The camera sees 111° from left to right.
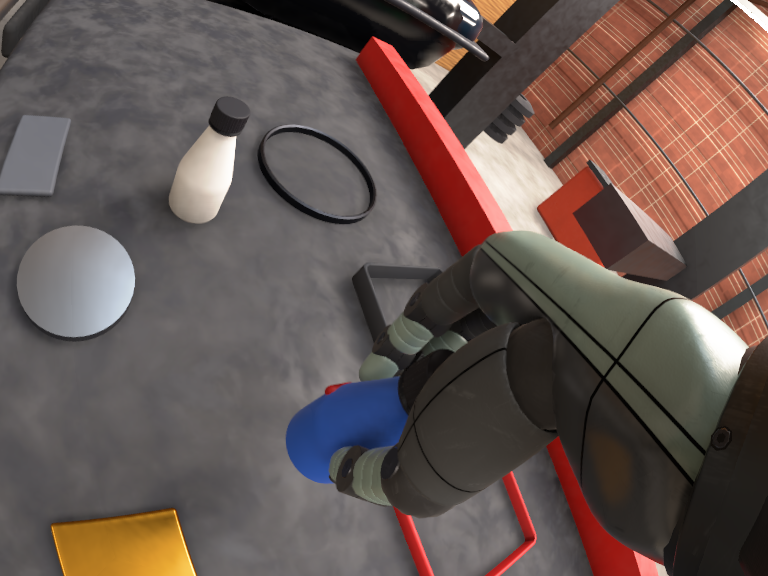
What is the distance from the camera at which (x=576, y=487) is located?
17.24 inches

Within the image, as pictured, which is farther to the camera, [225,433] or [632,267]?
[632,267]

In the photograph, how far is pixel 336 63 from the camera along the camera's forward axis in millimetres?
736

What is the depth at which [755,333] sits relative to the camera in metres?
3.175

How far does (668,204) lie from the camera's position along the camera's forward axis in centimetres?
403.9

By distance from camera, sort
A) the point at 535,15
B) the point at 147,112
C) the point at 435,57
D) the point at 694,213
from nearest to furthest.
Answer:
1. the point at 147,112
2. the point at 435,57
3. the point at 535,15
4. the point at 694,213

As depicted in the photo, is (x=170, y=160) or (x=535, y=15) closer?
(x=170, y=160)

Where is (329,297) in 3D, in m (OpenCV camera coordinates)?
(-0.055, 0.010, 0.397)

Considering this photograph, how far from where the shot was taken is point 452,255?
581 mm

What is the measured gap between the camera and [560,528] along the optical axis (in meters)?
0.410

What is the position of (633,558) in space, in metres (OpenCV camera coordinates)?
(0.323, 0.350, 0.359)

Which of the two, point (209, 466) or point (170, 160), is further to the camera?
point (170, 160)

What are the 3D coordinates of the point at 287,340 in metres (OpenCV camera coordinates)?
(-0.085, 0.046, 0.341)

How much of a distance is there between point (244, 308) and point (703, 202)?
5.330 m

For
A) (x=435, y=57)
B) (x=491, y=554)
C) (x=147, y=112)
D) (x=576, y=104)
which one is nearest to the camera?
(x=491, y=554)

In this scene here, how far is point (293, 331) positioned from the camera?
1.149 ft

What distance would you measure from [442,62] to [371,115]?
4.992m

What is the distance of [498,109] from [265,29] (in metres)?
1.787

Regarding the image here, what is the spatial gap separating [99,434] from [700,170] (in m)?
5.580

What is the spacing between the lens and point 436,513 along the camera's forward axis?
0.109m

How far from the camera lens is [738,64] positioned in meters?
3.023

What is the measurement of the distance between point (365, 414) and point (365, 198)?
394mm

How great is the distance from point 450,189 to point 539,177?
4.468m
